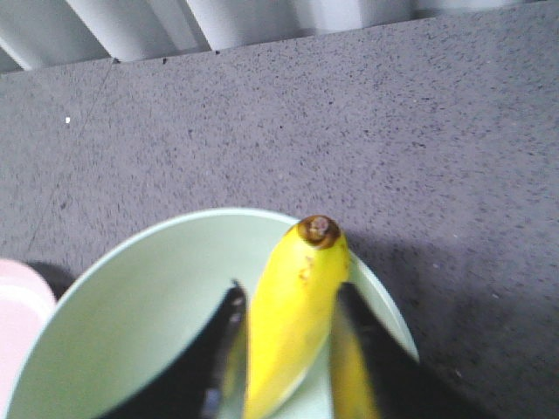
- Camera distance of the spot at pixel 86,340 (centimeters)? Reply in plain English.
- The distance from the camera to the spot at pixel 86,340 is 23.5 cm.
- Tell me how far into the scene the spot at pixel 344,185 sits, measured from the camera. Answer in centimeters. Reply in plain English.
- The distance from the camera to the spot at pixel 344,185 is 32.7 cm.
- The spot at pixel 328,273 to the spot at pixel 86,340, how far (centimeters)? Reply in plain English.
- The segment joining the spot at pixel 328,273 and the spot at pixel 86,340 has a length of 14.4 cm.
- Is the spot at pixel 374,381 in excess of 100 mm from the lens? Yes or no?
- No.
